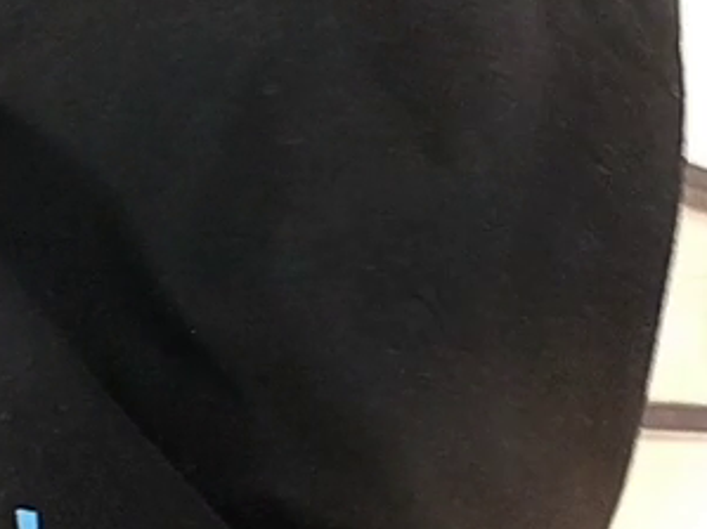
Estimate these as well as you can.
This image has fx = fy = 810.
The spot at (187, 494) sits 12.9 cm from the camera.
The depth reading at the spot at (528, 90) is 15.9 cm.
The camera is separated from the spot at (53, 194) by 13.5 cm.
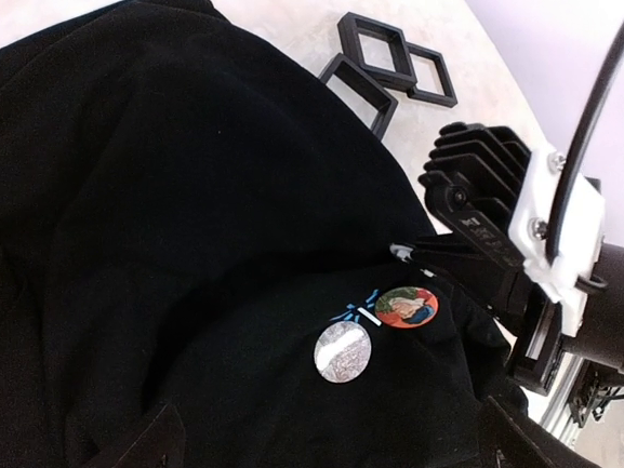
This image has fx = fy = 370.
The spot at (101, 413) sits 15.3 cm from the camera.
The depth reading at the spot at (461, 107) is 39.4 cm.
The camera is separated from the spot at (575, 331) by 12.7 cm.
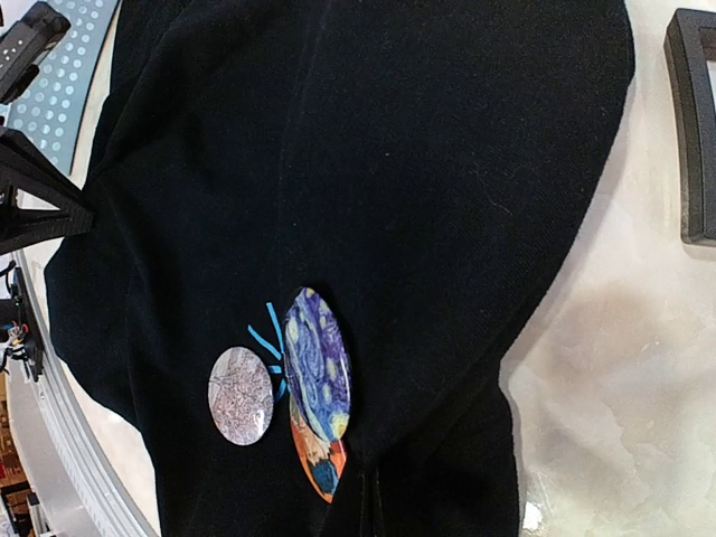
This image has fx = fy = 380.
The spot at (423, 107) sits 10.7 cm from the camera.
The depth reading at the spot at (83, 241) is 20.0 cm.
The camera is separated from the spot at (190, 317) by 17.3 cm.
